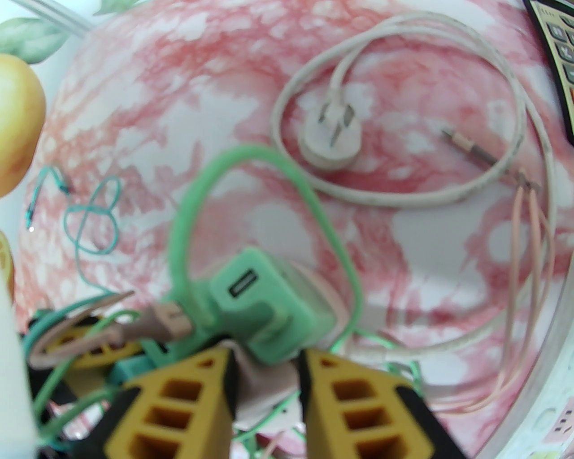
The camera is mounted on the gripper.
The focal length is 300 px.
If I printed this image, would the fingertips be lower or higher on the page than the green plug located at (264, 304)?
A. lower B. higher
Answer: A. lower
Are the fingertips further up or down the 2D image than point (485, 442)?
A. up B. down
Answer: A. up
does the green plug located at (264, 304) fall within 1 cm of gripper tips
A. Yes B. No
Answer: B. No
